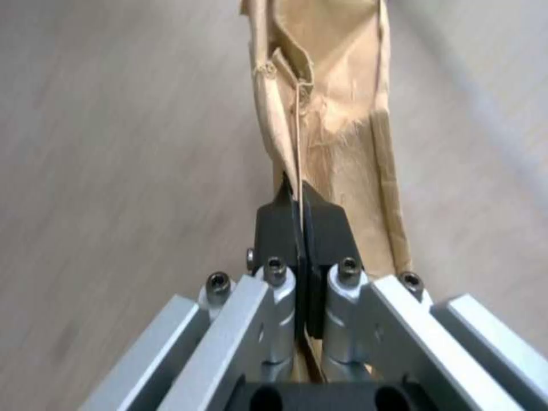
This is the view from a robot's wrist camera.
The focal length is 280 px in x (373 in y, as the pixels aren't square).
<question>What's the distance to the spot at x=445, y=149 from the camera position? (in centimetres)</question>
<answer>35.4 centimetres.</answer>
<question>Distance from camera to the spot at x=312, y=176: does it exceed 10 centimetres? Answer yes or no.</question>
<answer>Yes.</answer>
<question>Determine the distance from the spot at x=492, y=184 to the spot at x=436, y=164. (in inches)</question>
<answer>4.5 inches.</answer>
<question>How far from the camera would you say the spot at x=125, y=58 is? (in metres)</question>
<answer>0.245 metres.</answer>
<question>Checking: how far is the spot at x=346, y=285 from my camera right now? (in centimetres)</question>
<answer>8.5 centimetres.</answer>
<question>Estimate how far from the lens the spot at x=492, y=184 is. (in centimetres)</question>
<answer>36.5 centimetres.</answer>
